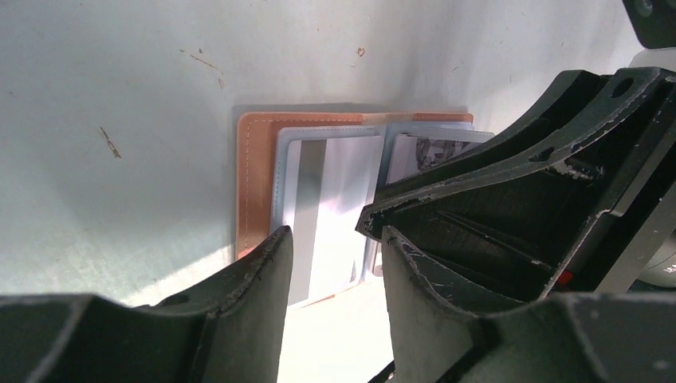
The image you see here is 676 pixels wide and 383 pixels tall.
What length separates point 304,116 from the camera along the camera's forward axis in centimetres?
14.6

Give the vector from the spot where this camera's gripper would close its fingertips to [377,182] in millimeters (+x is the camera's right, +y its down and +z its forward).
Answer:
(22, -24, 37)

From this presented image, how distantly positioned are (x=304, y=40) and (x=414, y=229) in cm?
9.5

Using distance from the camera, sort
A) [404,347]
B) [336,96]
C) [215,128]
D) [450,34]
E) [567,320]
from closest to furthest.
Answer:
[567,320]
[404,347]
[215,128]
[336,96]
[450,34]

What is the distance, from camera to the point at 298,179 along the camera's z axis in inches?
6.00

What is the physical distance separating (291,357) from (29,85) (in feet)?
0.58

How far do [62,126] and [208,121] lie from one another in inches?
1.64

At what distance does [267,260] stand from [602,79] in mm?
168

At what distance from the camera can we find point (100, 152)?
0.345 feet

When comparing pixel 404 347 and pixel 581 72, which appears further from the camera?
pixel 581 72

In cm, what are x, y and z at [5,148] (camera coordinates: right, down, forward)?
(-9.0, -1.2, 9.1)

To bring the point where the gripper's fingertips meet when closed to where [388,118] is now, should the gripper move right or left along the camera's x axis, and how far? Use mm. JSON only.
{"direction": "right", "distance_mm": 27}

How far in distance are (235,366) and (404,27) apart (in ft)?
0.52

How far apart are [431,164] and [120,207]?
0.15 meters

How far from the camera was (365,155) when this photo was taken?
0.17 meters

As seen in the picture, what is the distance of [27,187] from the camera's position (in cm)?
9.7

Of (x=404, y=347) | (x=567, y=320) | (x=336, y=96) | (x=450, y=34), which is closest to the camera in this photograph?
(x=567, y=320)

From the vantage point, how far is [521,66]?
0.811 feet

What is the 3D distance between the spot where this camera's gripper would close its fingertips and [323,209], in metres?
0.02

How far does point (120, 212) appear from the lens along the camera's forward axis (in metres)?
0.12

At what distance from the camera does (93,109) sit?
10.0cm

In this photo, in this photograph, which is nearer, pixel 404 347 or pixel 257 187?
pixel 404 347

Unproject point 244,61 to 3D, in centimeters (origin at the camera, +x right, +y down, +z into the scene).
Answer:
(-3.4, -4.7, 12.3)

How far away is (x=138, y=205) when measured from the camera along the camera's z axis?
11.7cm

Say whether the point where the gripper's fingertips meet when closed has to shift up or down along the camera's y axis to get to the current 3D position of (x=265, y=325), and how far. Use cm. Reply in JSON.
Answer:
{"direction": "down", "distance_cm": 1.8}

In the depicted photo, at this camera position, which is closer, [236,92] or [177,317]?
[177,317]

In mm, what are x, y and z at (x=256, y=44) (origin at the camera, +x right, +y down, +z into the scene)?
(-30, -54, 123)
